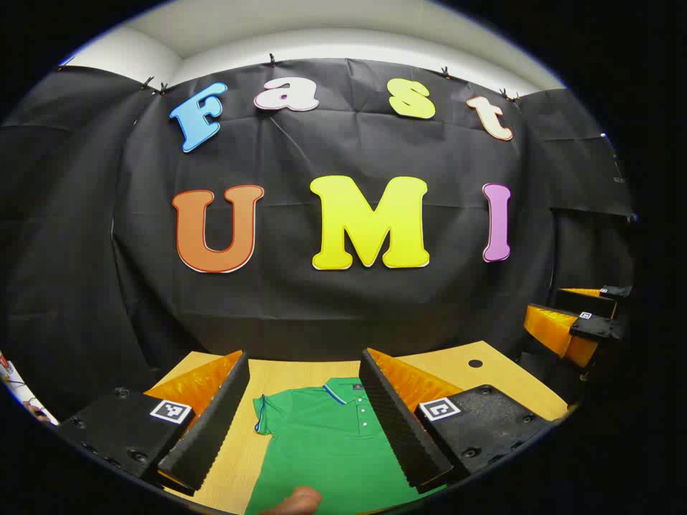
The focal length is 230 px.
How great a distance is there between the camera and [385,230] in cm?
65.9

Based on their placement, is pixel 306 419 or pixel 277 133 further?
pixel 277 133

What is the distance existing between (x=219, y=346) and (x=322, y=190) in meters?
0.665

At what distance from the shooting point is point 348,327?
0.665 metres

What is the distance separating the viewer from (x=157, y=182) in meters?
0.552

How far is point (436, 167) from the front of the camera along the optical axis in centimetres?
66.2

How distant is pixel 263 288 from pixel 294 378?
0.319m

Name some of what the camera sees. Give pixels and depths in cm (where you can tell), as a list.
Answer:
- green polo shirt [324, 443]
- tabletop [460, 365]: 60.1 cm

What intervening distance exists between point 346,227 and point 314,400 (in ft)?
1.783

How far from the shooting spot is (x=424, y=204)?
664 millimetres

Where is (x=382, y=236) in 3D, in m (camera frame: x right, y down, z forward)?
(0.115, -0.069, 0.658)

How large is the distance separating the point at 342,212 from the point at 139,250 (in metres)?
0.673

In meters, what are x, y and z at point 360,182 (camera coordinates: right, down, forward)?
(0.056, -0.257, 0.656)

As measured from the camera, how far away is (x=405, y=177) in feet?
2.171

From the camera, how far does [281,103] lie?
0.613 meters

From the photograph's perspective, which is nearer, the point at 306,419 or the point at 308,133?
the point at 306,419

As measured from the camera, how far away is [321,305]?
2.143 feet
